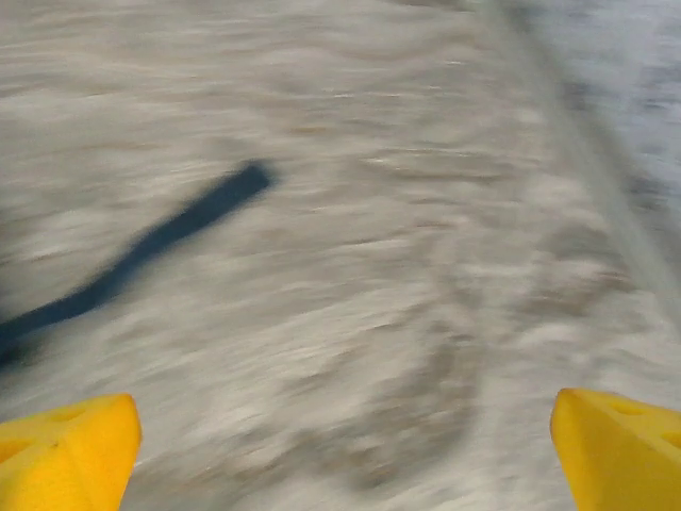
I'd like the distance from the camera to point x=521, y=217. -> 11.4 in
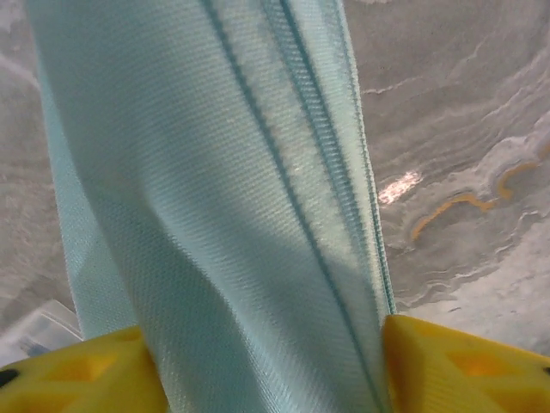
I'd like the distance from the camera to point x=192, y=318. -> 3.3 in
